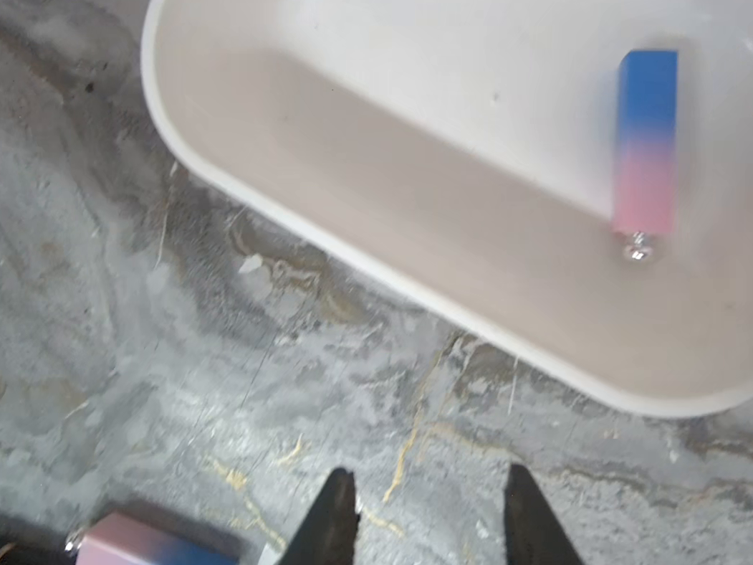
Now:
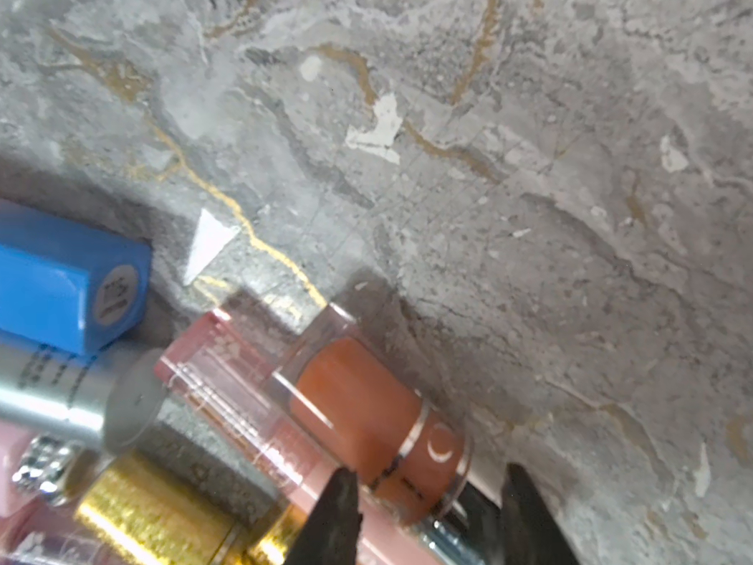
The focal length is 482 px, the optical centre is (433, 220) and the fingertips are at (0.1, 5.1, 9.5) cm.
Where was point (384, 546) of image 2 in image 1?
out of view
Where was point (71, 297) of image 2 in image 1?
out of view
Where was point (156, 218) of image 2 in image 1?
[242, 546]
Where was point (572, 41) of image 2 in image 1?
[435, 476]
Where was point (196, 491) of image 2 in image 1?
out of view
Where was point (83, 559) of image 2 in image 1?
out of view
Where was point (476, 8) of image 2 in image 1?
[395, 460]
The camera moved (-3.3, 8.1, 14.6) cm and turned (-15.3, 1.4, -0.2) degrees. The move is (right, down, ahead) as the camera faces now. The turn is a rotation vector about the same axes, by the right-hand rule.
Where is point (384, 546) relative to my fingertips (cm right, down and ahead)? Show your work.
In image 1: out of view, so can't triangulate
Depth ≈ 10.5 cm
Right of the camera ≈ -1.1 cm
Down from the camera ≈ 6.6 cm
Offset = (right, down, depth) − fingertips = (-1.1, 6.6, 10.5) − (0.1, 5.1, 9.5) = (-1.2, 1.5, 1.0) cm
Between the fingers? no
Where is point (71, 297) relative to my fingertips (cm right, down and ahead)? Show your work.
In image 1: out of view, so can't triangulate
Depth ≈ 9.9 cm
Right of the camera = (x − centre x) × depth ÷ focal length = (71 − 433) × 9.9 ÷ 482 = -7.4 cm
Down from the camera = (y − centre y) × depth ÷ focal length = (297 − 220) × 9.9 ÷ 482 = 1.6 cm
Offset = (right, down, depth) − fingertips = (-7.4, 1.6, 9.9) − (0.1, 5.1, 9.5) = (-7.5, -3.5, 0.4) cm
Between the fingers? no
